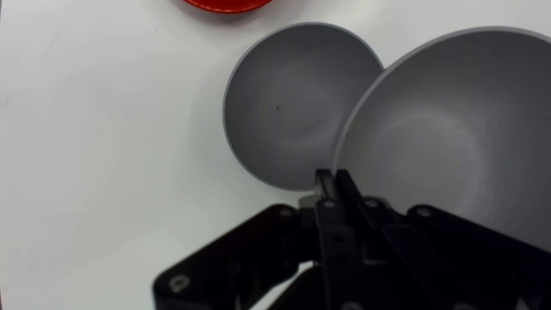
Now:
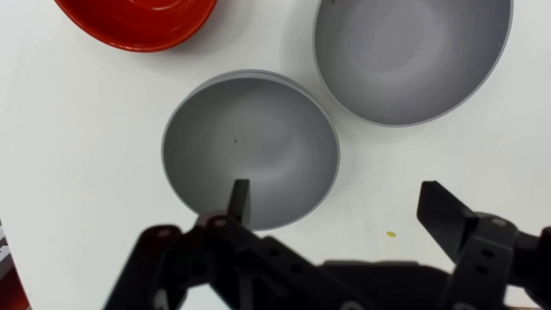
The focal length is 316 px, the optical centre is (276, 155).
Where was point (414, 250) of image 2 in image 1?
hidden
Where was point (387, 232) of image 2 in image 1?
hidden
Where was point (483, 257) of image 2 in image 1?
on the gripper
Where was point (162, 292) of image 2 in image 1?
on the gripper
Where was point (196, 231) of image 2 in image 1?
on the gripper
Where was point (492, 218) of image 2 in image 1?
on the gripper
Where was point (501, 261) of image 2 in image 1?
on the gripper
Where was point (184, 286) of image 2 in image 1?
on the gripper
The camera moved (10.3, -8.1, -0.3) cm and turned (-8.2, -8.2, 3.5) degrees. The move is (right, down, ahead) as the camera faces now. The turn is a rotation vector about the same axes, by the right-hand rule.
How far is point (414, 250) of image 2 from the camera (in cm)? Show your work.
Same point in image 1: hidden, so can't triangulate
Depth: about 45.7 cm
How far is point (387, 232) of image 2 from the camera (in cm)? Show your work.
Same point in image 1: hidden, so can't triangulate
Depth: about 44.5 cm
